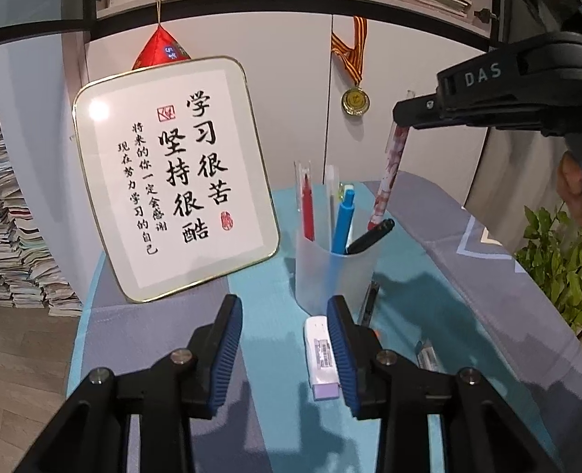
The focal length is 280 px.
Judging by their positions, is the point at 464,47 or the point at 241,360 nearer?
the point at 241,360

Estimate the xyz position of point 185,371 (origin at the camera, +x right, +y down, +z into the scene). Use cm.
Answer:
(-3.0, 3.9, 7.2)

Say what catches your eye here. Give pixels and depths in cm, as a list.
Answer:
- blue pen (345, 222): 19.1 cm
- black marker (372, 236): 20.0 cm
- red pen (308, 208): 23.3 cm
- white correction tape (321, 358): 22.2 cm
- framed calligraphy board (176, 176): 26.9 cm
- translucent pen cup (335, 275): 22.5 cm

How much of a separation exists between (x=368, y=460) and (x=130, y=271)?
0.928ft

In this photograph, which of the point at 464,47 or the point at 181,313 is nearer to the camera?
the point at 181,313

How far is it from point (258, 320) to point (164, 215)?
0.144 meters

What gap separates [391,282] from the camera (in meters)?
0.310

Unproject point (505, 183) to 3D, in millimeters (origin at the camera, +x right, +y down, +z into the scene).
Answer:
(706, -170, 724)

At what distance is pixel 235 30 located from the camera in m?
0.438

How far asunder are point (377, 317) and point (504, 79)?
9.77 inches

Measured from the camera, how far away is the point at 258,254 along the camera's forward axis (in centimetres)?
32.8

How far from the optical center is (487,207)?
0.816 metres

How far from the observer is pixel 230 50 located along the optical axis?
18.19 inches

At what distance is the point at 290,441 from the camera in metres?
0.178

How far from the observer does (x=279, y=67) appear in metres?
0.506

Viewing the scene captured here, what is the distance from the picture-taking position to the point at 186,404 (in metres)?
0.063

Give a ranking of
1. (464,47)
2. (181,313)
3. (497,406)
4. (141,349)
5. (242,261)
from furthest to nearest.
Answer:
(464,47) → (242,261) → (181,313) → (141,349) → (497,406)

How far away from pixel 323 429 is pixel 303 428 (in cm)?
1.5
